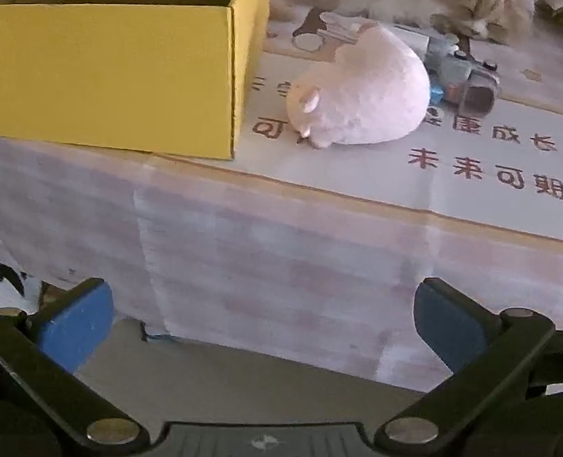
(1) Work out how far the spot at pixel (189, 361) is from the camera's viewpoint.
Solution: 1.051 m
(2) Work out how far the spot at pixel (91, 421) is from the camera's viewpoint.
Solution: 0.059 m
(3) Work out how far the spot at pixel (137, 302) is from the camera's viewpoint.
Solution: 0.457 m
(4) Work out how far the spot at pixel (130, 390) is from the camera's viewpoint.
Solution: 0.996 m
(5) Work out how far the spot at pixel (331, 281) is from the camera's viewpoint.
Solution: 0.349 m
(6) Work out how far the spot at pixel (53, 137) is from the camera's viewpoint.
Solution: 0.361 m
